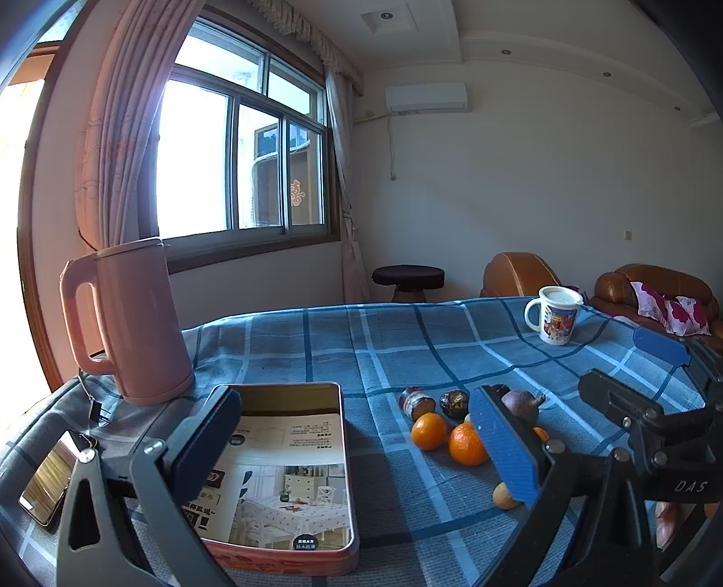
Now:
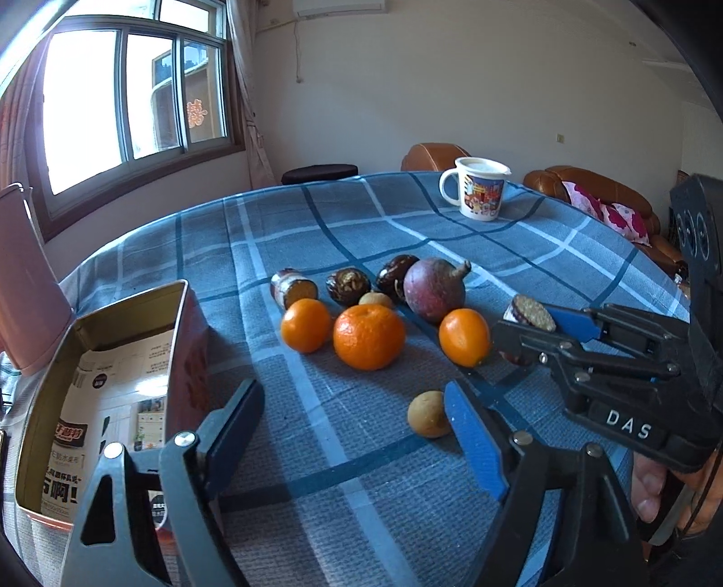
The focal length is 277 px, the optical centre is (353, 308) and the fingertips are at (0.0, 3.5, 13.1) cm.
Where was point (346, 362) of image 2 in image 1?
[455, 459]
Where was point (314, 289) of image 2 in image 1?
[433, 405]
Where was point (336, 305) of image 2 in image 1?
[445, 418]
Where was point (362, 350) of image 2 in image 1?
[469, 452]
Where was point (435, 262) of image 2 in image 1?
[521, 393]
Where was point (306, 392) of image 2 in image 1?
[426, 476]
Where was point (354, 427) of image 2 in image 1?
[457, 500]
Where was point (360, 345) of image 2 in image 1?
[469, 449]
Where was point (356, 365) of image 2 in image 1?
[461, 462]
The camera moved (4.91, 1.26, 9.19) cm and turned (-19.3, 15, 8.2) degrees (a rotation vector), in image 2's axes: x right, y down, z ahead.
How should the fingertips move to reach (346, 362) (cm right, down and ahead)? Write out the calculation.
Same point in image 1: (455, 459)
Lens distortion: too large to triangulate
Depth ≈ 17.3 cm
Right of the camera = (x - centre x) × depth / focal length = (346 - 353) × 17.3 / 277 = -0.4 cm
Down from the camera = (y - centre y) × depth / focal length = (362 - 308) × 17.3 / 277 = 3.4 cm
From the fingertips = (right, down, depth) - fingertips = (-0.4, 3.4, 17.3) - (0.0, 3.5, 13.1) = (-0.4, -0.1, 4.2) cm
Between the fingers? no
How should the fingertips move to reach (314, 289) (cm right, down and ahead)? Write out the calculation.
Same point in image 1: (433, 405)
Lens distortion: too large to triangulate
Depth ≈ 22.9 cm
Right of the camera = (x - centre x) × depth / focal length = (314 - 353) × 22.9 / 277 = -3.2 cm
Down from the camera = (y - centre y) × depth / focal length = (289 - 308) × 22.9 / 277 = -1.6 cm
From the fingertips = (right, down, depth) - fingertips = (-3.2, -1.6, 22.9) - (0.0, 3.5, 13.1) = (-3.2, -5.1, 9.8) cm
Between the fingers? no
